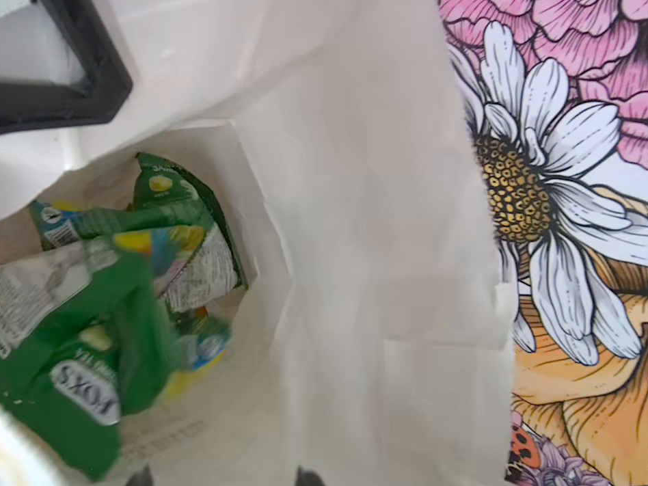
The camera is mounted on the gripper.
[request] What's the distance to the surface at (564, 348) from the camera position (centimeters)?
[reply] It's roughly 49.3 cm from the lens.
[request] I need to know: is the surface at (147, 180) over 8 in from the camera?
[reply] Yes
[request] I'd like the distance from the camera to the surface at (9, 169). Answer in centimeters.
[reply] About 12.0 cm.
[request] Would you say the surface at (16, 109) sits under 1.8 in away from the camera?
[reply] No
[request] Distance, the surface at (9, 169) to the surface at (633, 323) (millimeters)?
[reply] It comes to 478 mm.
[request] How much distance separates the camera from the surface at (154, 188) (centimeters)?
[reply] Estimated at 28.6 cm.
